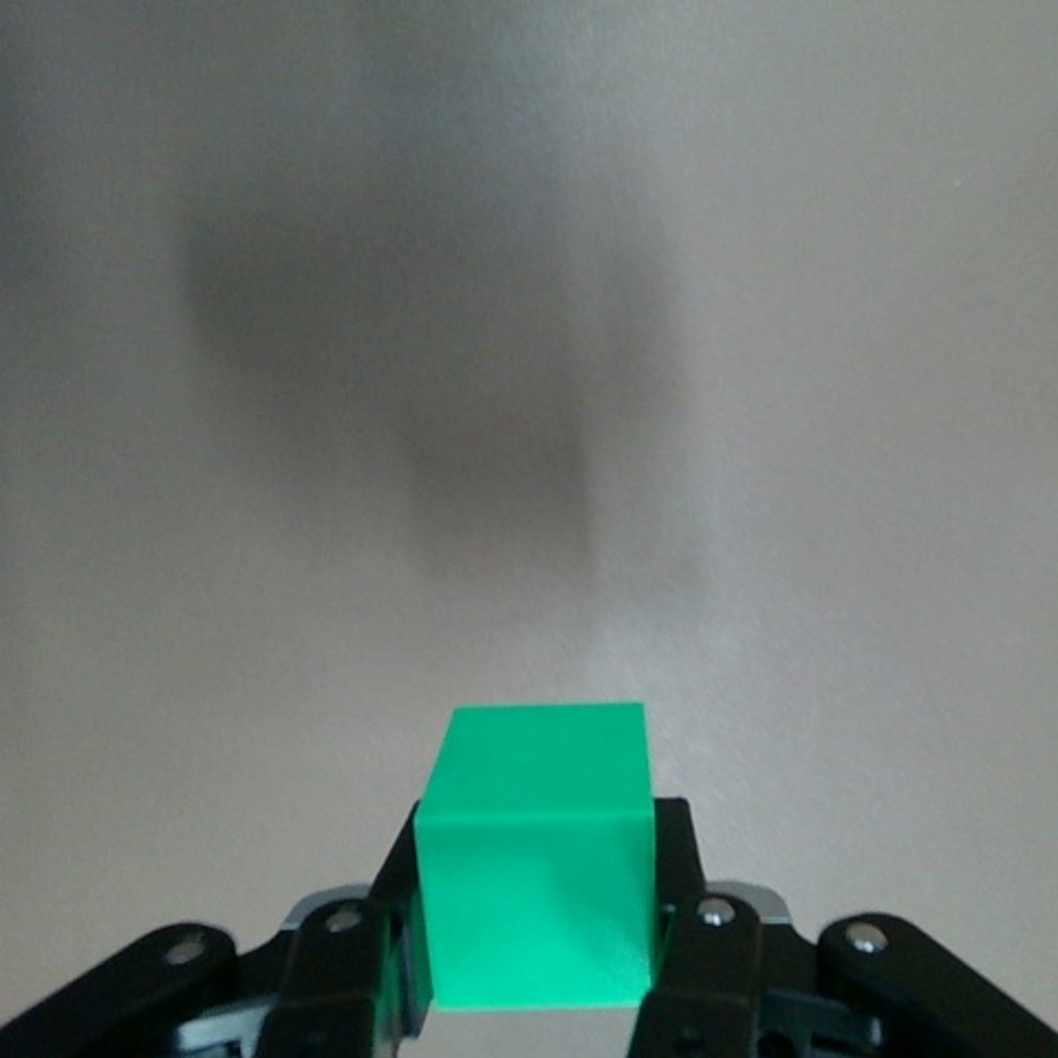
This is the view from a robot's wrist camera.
Measured across, the green cube comes to 35 mm.
